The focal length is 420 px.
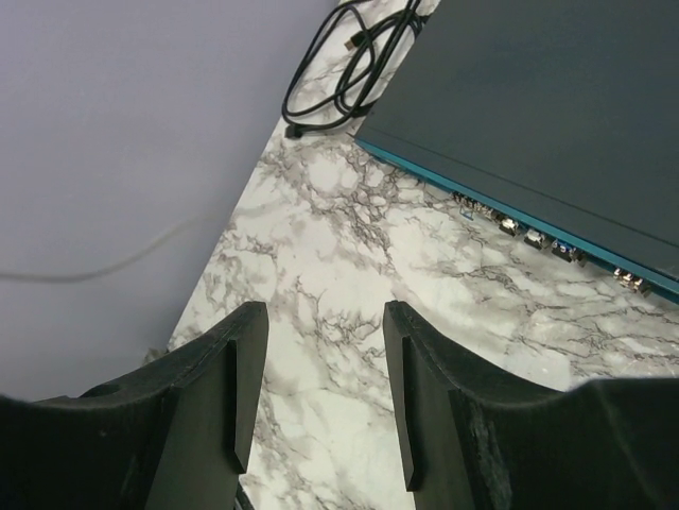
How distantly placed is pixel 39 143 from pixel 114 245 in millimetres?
167

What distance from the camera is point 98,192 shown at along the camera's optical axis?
1.972 ft

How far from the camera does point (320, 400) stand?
40.2cm

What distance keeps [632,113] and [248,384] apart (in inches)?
10.51

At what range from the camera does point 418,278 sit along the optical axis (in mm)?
370

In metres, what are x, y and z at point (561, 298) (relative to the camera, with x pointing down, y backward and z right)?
(0.027, -0.279, 0.148)

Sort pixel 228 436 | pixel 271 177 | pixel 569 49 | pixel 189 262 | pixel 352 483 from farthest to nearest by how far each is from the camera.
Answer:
1. pixel 189 262
2. pixel 271 177
3. pixel 352 483
4. pixel 569 49
5. pixel 228 436

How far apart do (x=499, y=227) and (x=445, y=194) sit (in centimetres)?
8.3

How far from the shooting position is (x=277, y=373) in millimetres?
462

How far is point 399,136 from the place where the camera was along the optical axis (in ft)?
1.275

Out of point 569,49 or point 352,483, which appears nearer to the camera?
point 569,49

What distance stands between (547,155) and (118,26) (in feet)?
1.908

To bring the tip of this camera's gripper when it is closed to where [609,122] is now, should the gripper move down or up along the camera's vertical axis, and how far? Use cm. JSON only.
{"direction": "up", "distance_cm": 10.2}

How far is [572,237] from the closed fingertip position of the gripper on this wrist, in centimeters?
17.6

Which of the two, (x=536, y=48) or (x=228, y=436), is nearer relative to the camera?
(x=228, y=436)

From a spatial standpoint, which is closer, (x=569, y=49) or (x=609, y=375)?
(x=609, y=375)

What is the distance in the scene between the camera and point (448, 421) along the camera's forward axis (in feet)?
0.217

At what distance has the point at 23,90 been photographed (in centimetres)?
52.4

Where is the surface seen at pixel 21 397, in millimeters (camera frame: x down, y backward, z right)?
(211, -618, -482)

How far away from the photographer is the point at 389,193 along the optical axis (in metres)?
0.435

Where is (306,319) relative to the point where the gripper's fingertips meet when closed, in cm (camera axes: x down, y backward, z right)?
(4.9, -31.2, -3.4)

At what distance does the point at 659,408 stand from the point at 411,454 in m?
0.081

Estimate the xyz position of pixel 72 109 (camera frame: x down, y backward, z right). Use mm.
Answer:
(-199, -558, -365)

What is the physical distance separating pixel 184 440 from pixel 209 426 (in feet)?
0.043

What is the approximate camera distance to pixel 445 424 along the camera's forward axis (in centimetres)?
6.8

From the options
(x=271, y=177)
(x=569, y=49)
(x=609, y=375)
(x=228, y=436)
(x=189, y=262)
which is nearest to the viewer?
(x=228, y=436)

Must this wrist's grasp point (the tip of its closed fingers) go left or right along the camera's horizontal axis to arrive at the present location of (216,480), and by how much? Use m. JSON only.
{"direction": "left", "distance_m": 0.021}
